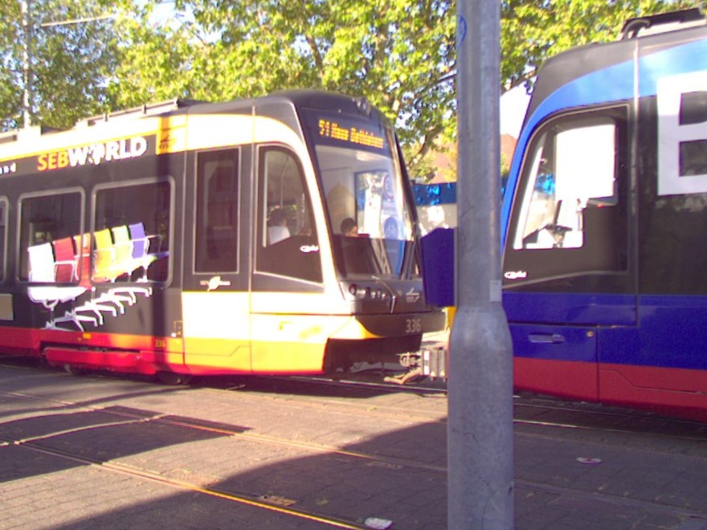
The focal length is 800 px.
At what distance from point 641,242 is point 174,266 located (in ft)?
16.2

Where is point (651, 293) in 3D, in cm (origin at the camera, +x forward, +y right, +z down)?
(667, 234, 22)

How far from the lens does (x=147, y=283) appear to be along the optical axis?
9320 millimetres

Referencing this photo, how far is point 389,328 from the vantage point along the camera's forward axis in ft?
25.8

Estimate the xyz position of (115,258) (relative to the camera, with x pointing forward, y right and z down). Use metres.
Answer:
(9.54, -2.92, -0.08)

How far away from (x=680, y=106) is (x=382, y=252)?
2936mm

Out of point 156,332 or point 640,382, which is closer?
point 640,382

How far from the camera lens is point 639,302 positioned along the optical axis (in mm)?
6736

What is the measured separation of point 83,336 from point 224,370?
7.98 feet

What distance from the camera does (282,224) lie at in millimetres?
8365

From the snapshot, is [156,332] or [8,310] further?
[8,310]

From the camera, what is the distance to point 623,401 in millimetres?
6853

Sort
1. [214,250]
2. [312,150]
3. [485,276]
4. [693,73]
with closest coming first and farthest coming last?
[485,276], [693,73], [214,250], [312,150]

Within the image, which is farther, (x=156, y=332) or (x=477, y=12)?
(x=156, y=332)

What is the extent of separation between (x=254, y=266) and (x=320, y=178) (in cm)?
267

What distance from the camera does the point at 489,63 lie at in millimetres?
1915

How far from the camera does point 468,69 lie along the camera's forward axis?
1875mm

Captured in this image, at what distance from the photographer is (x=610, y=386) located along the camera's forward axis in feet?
22.6

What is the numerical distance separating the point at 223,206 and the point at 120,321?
6.97 feet

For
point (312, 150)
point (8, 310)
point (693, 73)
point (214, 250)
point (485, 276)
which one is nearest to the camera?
point (485, 276)

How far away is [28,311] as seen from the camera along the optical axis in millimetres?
10679

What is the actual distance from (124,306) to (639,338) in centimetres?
573

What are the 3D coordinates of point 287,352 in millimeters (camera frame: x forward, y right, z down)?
(8274, -698, 883)
